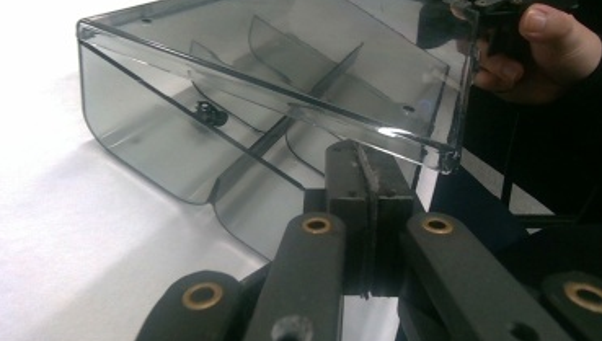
Query: Tell me the distance from the viewpoint to the spot at (263, 224). In cm, please. Tell me briefly.
Result: Around 15 centimeters.
Query: Range to the spot at (35, 118), in cm? Tell me briefly.
Result: That's 15 centimeters.
Query: How far does the spot at (20, 216) lie from the point of view of this shot, in cm? Tell me briefly.
Result: Maybe 12 centimeters.
Query: Which is farther away in this picture, the spot at (75, 237) or the spot at (180, 203)? Tell me briefly.
Result: The spot at (180, 203).
Query: I want to know how far the spot at (504, 23) is from the spot at (263, 224). In cm, please. Tell me briefly.
Result: Looks like 24 centimeters.
Query: How far is the spot at (147, 51) to the spot at (35, 118), in cm? Tell me briefly.
Result: I'd say 7 centimeters.
Query: What's the as-the-crow-flies distance from the spot at (75, 237) to the spot at (180, 203), in cm? Tell me briefly.
Result: approx 4 centimeters
